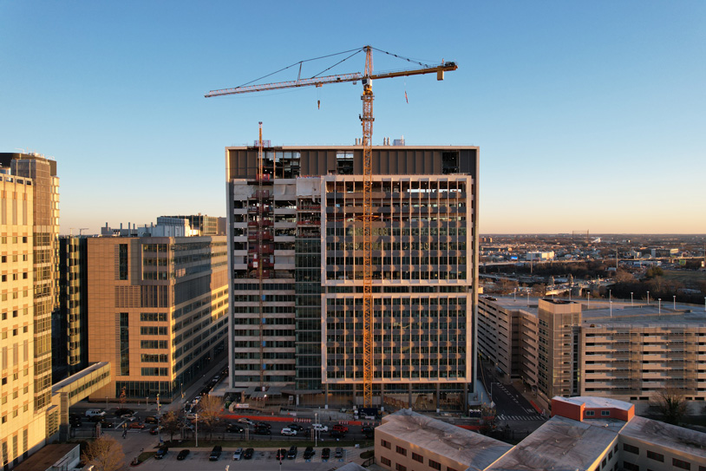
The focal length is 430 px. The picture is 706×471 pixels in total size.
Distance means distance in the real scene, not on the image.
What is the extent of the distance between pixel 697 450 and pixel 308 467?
52.8 metres

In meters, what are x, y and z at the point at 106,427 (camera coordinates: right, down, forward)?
(-45.98, 35.71, 79.75)

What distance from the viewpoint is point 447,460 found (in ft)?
180

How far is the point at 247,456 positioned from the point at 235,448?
4746 millimetres

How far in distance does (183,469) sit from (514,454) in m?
48.0

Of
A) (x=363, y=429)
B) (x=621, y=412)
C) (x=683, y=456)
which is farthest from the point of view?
(x=363, y=429)

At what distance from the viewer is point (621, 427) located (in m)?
63.2

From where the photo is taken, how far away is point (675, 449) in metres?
55.2

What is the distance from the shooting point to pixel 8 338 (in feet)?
193

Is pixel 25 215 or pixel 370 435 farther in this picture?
pixel 370 435

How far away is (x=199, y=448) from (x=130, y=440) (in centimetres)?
1347

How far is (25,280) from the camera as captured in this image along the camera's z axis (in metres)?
62.3

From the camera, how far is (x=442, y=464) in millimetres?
55500

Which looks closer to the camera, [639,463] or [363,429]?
[639,463]

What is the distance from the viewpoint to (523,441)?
5800cm

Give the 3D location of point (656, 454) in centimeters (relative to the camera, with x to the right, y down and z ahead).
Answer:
(4073, 2928, 5734)

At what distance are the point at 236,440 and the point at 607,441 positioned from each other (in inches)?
2291

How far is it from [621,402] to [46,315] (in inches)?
3646

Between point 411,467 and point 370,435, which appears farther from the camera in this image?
point 370,435

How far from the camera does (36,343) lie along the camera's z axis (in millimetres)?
64438

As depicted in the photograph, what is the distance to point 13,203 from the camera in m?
60.4

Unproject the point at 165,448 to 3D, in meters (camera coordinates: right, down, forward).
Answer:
(-30.85, 34.91, 70.31)

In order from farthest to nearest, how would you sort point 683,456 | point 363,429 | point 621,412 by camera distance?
point 363,429, point 621,412, point 683,456
